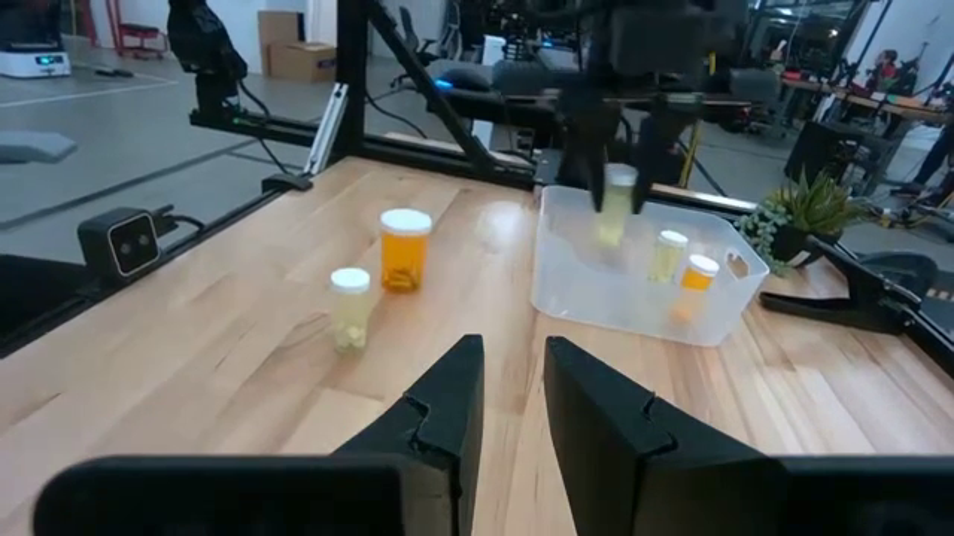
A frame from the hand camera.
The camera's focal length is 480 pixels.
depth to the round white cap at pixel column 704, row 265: 43 centimetres
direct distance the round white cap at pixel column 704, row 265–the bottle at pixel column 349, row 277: 31 centimetres
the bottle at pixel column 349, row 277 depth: 33 centimetres
